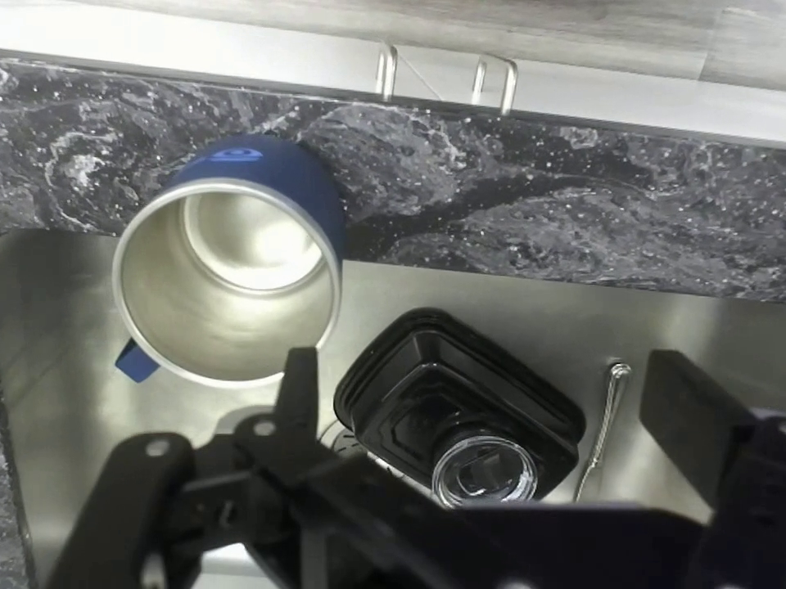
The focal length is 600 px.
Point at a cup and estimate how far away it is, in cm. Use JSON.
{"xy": [229, 252], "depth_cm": 31.7}
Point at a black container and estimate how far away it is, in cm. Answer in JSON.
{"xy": [433, 389], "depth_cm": 49.4}
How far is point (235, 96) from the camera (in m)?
0.29
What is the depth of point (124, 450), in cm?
10.6
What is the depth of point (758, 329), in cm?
43.2
